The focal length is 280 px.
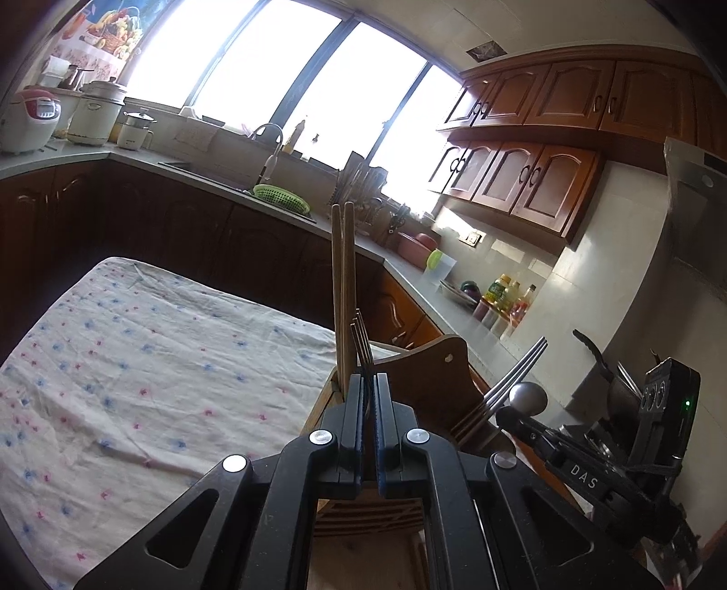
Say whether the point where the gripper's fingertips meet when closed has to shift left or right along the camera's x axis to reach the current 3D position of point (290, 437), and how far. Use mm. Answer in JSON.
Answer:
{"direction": "left", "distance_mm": 78}

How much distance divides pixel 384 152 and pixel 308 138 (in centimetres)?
54.6

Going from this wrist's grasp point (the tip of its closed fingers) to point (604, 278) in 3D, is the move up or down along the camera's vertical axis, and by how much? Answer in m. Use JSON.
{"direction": "up", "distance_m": 0.137}

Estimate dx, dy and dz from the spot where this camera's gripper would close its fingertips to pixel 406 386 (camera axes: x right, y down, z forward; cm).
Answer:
(2.5, 1.4, 4.4)

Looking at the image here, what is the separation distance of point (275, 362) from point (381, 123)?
6.016 ft

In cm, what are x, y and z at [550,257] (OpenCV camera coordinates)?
(84.7, -25.0, 108.9)

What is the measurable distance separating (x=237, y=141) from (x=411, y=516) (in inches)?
67.65

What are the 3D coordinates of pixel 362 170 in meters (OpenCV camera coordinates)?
(-0.029, -0.751, 1.371)

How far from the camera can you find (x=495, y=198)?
1118mm

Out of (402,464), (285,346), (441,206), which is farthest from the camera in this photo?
(441,206)

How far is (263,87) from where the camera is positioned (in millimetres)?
1260

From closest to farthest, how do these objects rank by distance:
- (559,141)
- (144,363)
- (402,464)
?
1. (402,464)
2. (144,363)
3. (559,141)

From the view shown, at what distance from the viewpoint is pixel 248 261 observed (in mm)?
1095

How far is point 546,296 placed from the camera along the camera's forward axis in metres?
0.84

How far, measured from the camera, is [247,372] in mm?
303

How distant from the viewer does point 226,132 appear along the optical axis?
1.19 m

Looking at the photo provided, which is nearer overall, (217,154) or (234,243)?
(234,243)

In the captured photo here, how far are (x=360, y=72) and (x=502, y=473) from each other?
6.873ft

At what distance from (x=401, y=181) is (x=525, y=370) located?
1.87m

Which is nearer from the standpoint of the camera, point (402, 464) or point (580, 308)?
point (402, 464)

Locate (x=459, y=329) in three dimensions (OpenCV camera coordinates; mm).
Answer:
(269, 57, 798)

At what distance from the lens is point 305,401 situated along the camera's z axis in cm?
31.4

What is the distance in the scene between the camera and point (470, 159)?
53.78 inches

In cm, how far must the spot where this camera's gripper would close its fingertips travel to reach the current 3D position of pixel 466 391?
10.7

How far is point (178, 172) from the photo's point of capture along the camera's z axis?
32.44 inches

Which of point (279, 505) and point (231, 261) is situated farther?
point (231, 261)

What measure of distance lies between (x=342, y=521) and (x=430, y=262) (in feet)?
4.16
